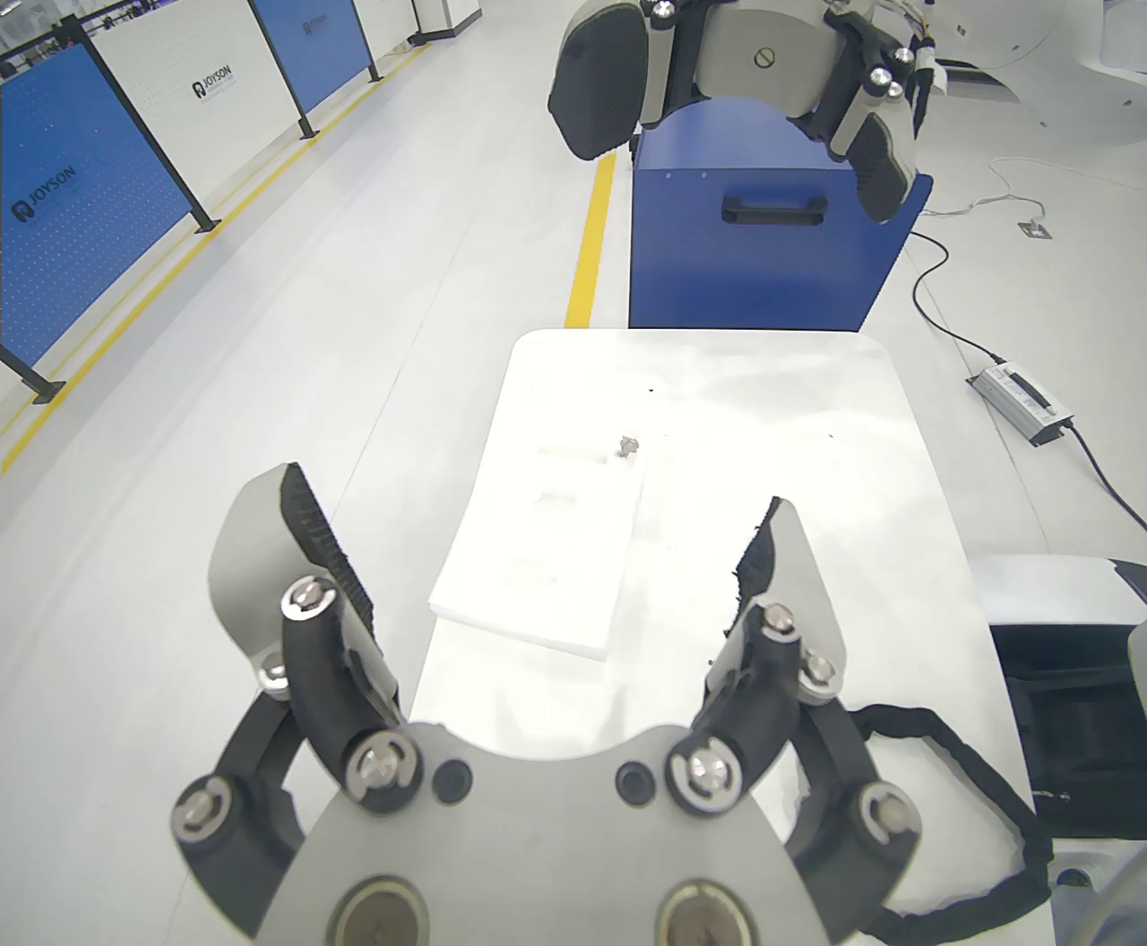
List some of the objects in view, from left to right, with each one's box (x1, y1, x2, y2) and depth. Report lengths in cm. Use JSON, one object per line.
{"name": "white barrier panel", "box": [93, 0, 298, 199], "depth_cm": 245.3}
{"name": "small metal part", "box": [170, 776, 233, 843], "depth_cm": 5.9}
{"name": "blue barrier panel", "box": [254, 0, 370, 112], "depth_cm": 333.6}
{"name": "small metal part", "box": [256, 649, 289, 701], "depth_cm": 7.7}
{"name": "small metal part", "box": [280, 575, 337, 622], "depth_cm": 7.9}
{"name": "small metal part", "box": [327, 877, 428, 946], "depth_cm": 4.8}
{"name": "small metal part", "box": [345, 730, 418, 801], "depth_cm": 5.8}
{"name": "white barrier panel", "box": [352, 0, 418, 59], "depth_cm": 404.7}
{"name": "small metal part", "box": [615, 761, 656, 807], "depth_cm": 6.0}
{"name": "small metal part", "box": [657, 882, 754, 946], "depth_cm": 4.8}
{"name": "small metal part", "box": [669, 736, 743, 814], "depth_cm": 5.7}
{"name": "small metal part", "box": [858, 782, 921, 846], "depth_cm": 6.1}

